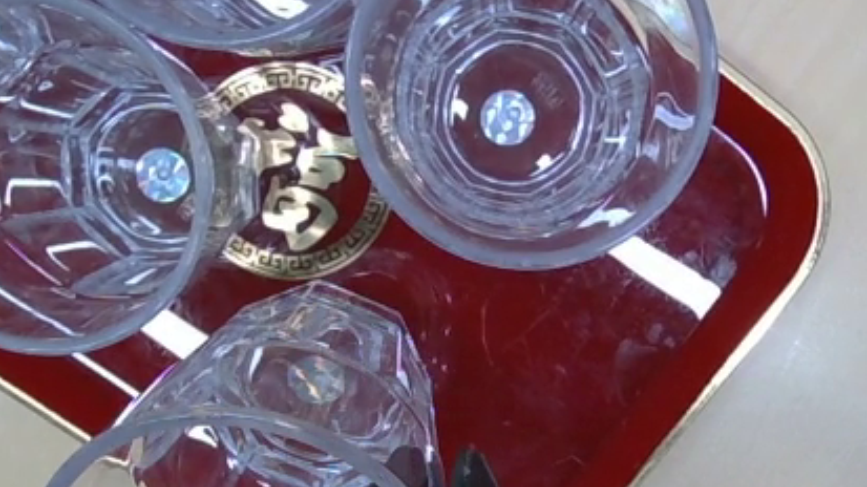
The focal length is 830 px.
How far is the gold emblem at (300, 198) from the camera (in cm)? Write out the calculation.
Real size ≈ 5.4 cm
Endpoints: (283, 64), (311, 278)
Apparent size = √((311 - 283)² + (278 - 64)²) = 216 px
Depth = focal length × real size / apparent size = 830 × 5.4 / 216 = 20.8 cm
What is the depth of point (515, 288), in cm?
21.9
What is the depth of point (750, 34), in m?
0.21
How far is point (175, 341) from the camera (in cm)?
22.4
